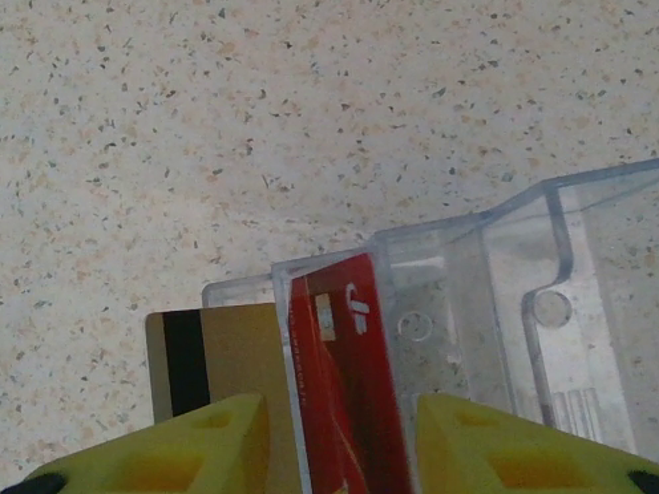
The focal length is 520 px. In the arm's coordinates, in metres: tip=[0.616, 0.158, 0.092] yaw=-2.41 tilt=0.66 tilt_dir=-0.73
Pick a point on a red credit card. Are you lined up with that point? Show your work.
Red credit card: at (335, 347)
Going straight down, the gripper lands at: (347, 405)
Error right in the image: about -0.004 m
Error up in the image: about 0.013 m
Image right, in the arm's axes = (cos(yaw), sin(yaw)) = (cos(-2.41), sin(-2.41)) = (-0.744, -0.668)
Image up, in the arm's axes = (-sin(yaw), cos(yaw)) = (0.668, -0.744)
Move = error right * image right + error up * image up = -0.004 * (-0.744, -0.668) + 0.013 * (0.668, -0.744) = (0.012, -0.007) m
New position = tip + move = (0.616, 0.158) + (0.012, -0.007) = (0.628, 0.151) m
Distance to move = sqrt(0.012^2 + (-0.007)^2) = 0.014 m
Lined up (within 0.02 m)? 0.014 < 0.02, so yes
